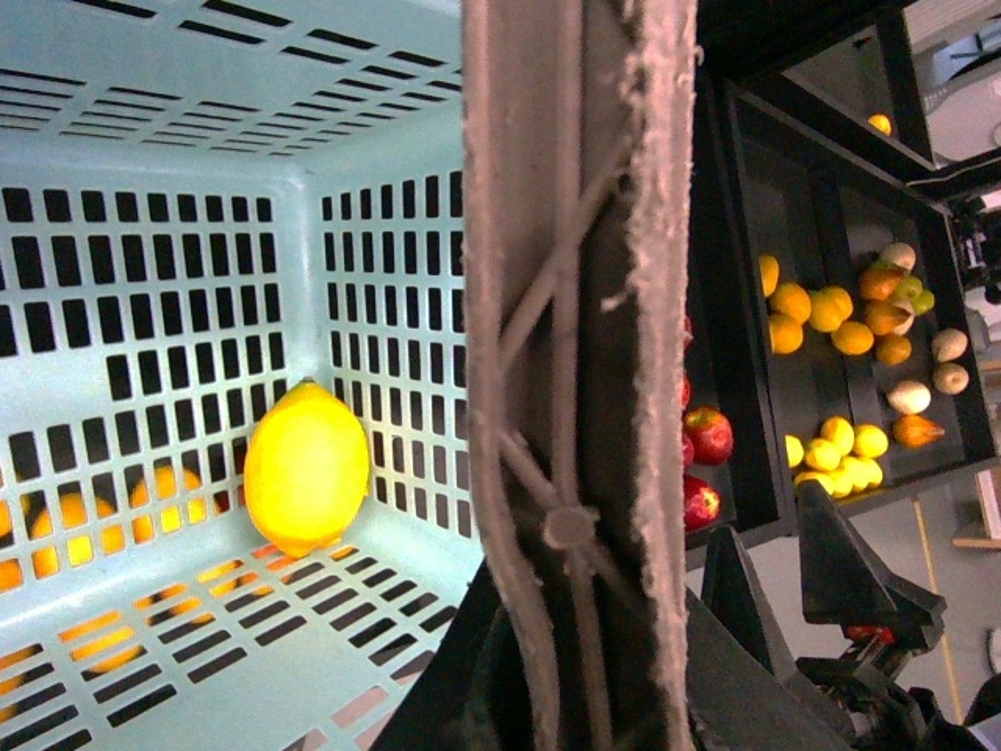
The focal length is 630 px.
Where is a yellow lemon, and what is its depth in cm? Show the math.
Position in the image: (308, 467)
Edges: (256, 528), (355, 417)
Span in pixels = sqrt((355 - 256)**2 + (528 - 417)**2) = 149 px
Actual span ~ 7.7 cm
Depth = focal length * actual span / span in pixels = 630 * 7.7 / 149 = 32.6 cm
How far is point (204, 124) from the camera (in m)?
0.253
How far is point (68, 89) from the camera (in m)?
0.198
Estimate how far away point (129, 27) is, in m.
0.160
